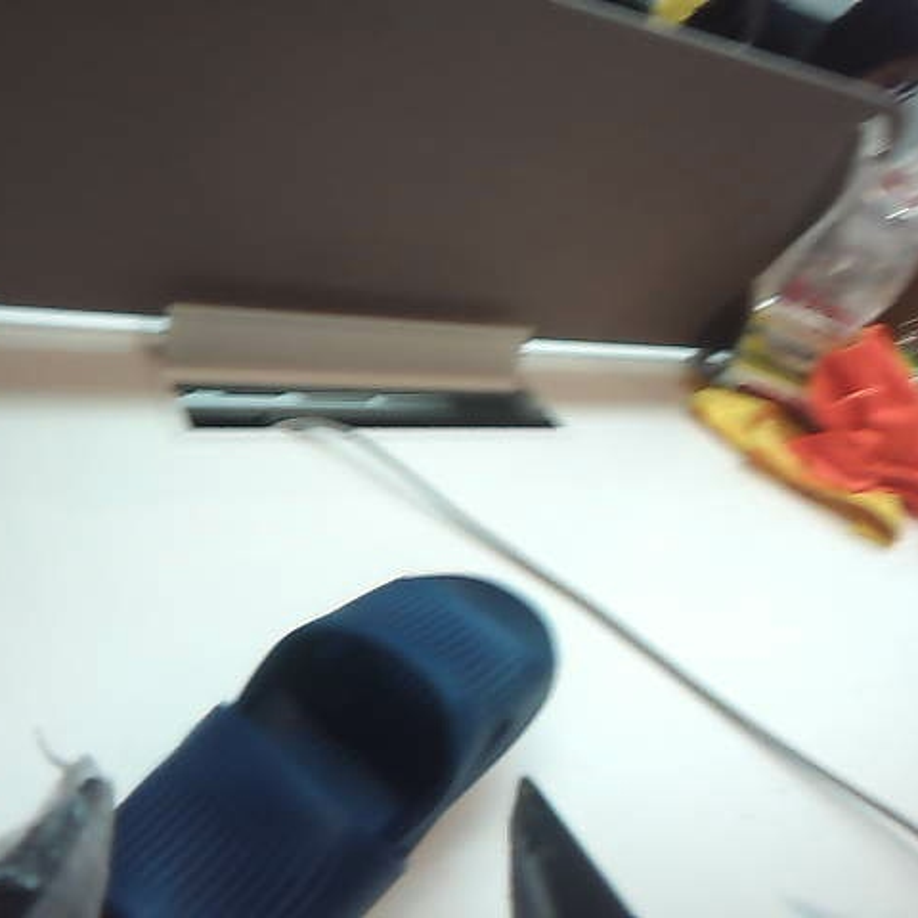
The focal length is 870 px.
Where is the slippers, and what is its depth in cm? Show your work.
Pixel: (356, 748)
Opposite edges: (243, 689), (413, 849)
Size in the image = sqrt((413 - 243)^2 + (849 - 689)^2) = 233 px
Actual size: about 10.3 cm
Distance = focal length * actual size / size in the image = 870 * 10.3 / 233 = 38.5 cm
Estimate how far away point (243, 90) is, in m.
0.63
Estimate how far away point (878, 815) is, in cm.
55.3
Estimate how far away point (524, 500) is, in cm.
72.6
